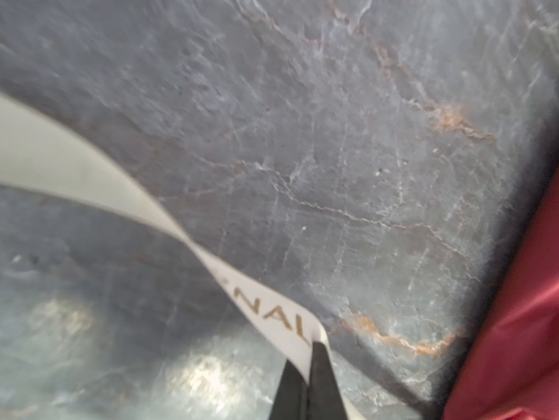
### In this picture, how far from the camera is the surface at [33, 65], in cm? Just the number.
7.6

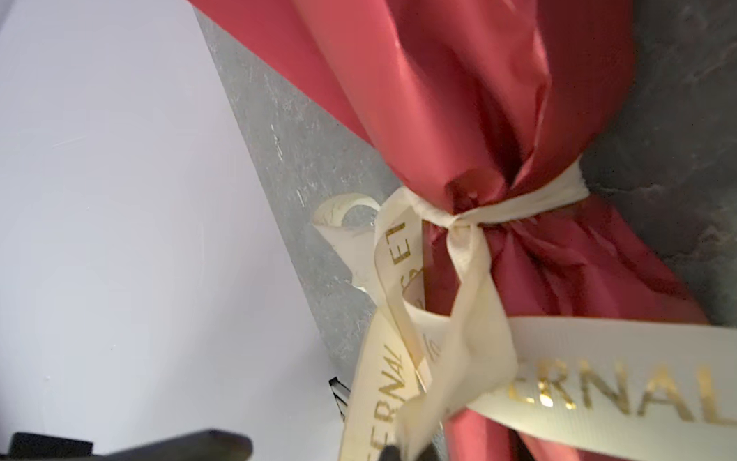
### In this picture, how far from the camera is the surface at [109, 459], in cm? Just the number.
12.4

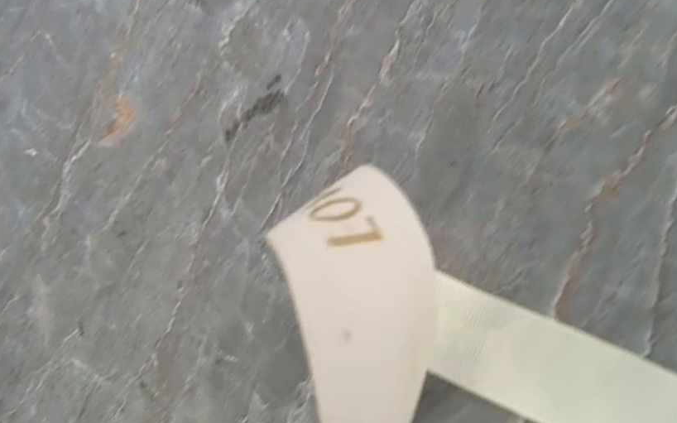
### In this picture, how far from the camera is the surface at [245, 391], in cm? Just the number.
18.3

